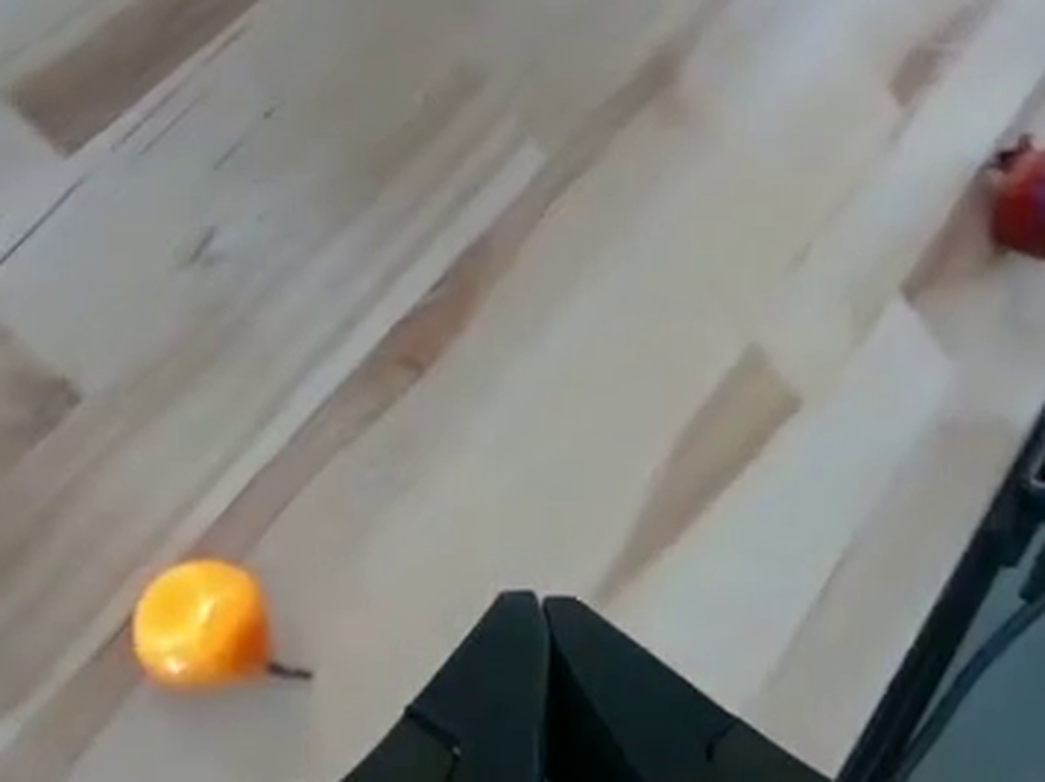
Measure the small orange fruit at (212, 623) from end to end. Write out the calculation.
True size ~ 3.0 cm
Edge pixels: (133, 623), (264, 623)
Size in pixels = 264 - 133 = 131 px
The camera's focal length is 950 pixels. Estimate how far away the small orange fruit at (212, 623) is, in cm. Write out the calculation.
Depth = focal length * true size / size in pixels = 950 * 3.0 / 131 = 21.8 cm
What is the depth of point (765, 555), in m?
0.330
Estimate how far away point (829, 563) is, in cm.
34.4
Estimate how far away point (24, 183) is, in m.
0.230
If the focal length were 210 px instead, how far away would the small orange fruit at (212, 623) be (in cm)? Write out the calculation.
Depth = focal length * true size / size in pixels = 210 * 3.0 / 131 = 4.8 cm
